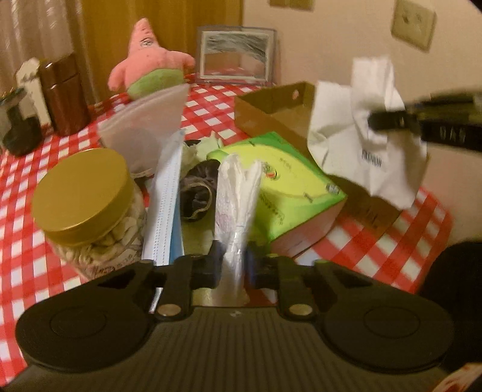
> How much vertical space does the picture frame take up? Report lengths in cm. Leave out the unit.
16.1
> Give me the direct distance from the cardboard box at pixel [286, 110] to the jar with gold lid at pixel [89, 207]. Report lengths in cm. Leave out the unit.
46.4
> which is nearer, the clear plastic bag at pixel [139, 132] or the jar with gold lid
jar with gold lid
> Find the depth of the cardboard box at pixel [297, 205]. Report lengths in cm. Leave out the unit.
19.4
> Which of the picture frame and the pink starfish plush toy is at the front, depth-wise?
pink starfish plush toy
